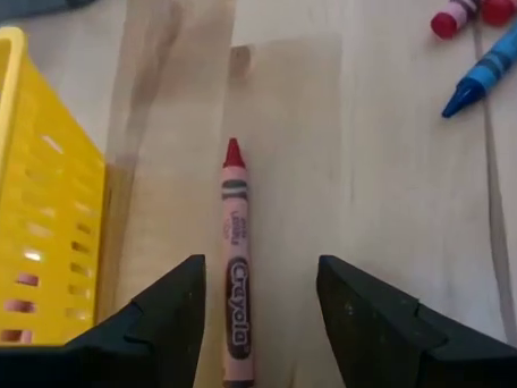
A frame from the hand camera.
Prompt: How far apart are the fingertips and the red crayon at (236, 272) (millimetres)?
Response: 9 millimetres.

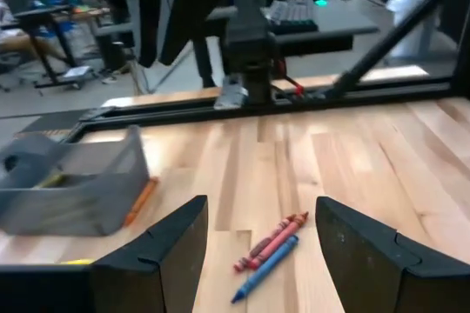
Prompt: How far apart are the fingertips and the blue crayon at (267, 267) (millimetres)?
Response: 177 millimetres.

